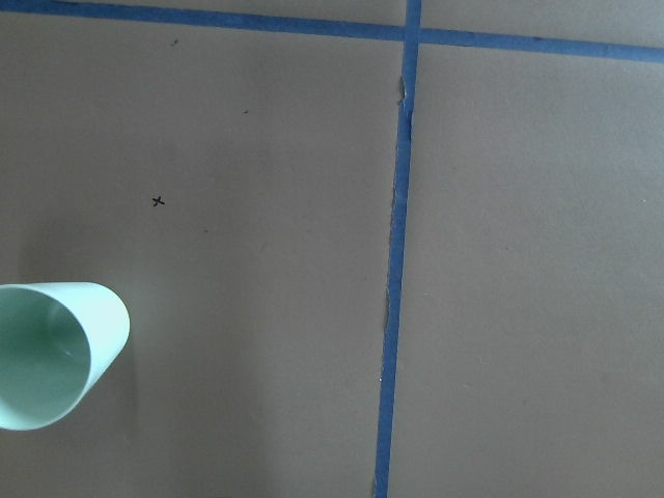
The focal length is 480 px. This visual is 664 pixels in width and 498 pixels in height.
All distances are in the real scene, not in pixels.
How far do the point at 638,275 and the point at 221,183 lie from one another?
30.6cm

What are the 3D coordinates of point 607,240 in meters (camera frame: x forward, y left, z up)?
(0.345, -0.198, 0.005)

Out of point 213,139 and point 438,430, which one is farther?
point 438,430

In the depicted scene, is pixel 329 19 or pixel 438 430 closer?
pixel 329 19

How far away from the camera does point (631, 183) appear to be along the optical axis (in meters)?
0.344

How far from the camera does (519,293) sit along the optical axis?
13.53 inches

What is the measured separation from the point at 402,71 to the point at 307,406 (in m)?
0.243

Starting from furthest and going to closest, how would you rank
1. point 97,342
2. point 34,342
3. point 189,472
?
point 189,472 → point 34,342 → point 97,342

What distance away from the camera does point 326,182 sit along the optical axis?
33.1cm

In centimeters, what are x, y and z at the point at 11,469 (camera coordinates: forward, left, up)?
(33.0, 22.2, -15.4)

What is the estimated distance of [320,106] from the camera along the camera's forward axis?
32.8cm

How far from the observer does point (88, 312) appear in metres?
0.264

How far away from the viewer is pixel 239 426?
1.107ft

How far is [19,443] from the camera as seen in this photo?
32.9 centimetres

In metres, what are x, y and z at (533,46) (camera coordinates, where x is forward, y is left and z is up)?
(0.334, -0.140, 0.140)

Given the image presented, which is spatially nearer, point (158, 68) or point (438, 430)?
point (158, 68)

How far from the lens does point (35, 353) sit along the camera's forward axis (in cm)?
31.0

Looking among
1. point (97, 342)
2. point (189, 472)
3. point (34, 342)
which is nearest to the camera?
point (97, 342)

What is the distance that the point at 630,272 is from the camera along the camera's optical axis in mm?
348

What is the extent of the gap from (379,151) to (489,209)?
88 millimetres

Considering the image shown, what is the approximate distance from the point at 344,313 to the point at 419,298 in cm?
5.4

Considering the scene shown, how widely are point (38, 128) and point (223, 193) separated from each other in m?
0.128

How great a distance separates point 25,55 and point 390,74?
0.243 metres
